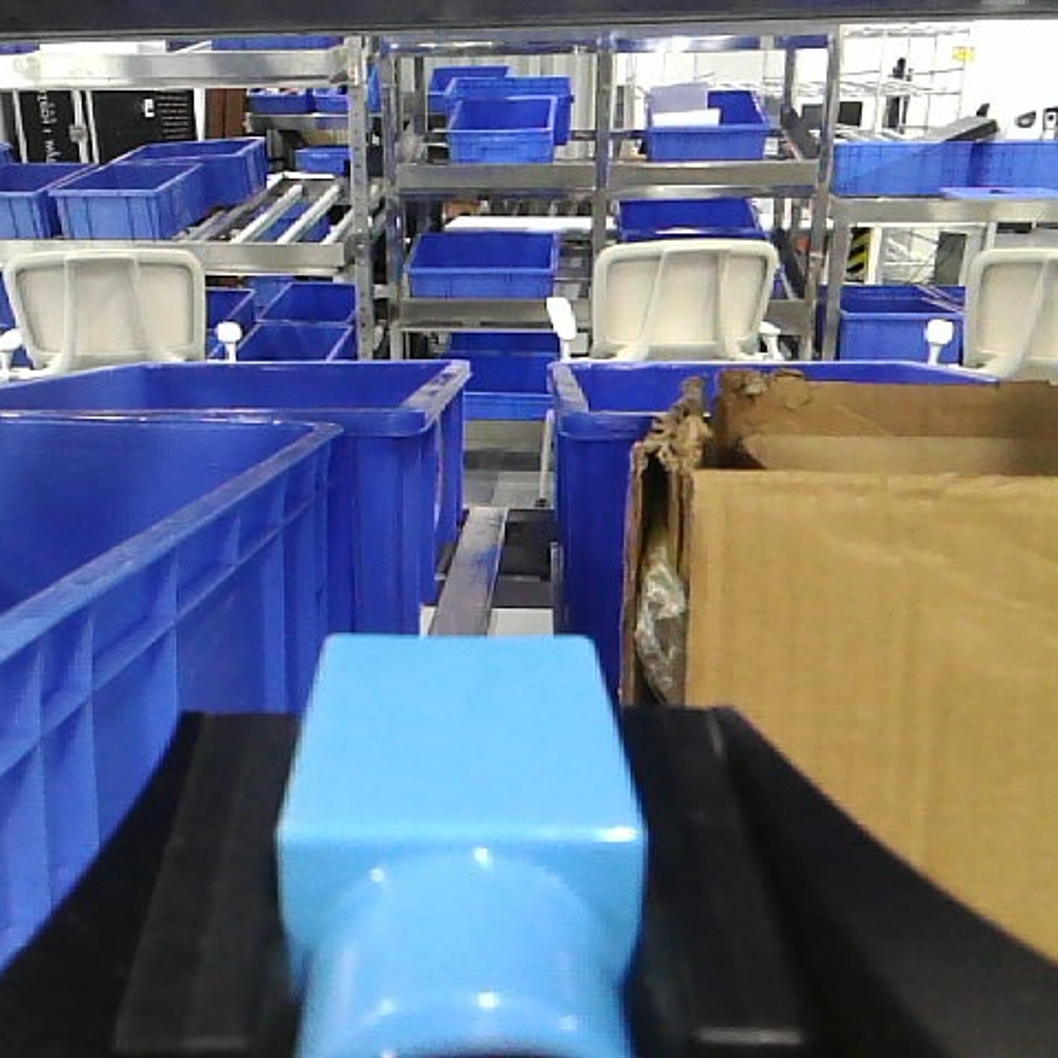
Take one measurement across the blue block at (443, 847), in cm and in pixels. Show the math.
True size ≈ 2.8 cm
Opposite edges: (278, 847), (644, 847)
Size in pixels = 644 - 278 = 366 px
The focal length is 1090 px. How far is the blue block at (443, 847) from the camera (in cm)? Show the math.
Distance = focal length * true size / size in pixels = 1090 * 2.8 / 366 = 8.3 cm
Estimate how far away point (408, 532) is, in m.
0.68
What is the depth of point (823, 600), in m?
0.30
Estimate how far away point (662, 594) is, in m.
0.32
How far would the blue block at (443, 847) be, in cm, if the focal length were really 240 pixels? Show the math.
Distance = focal length * true size / size in pixels = 240 * 2.8 / 366 = 1.8 cm
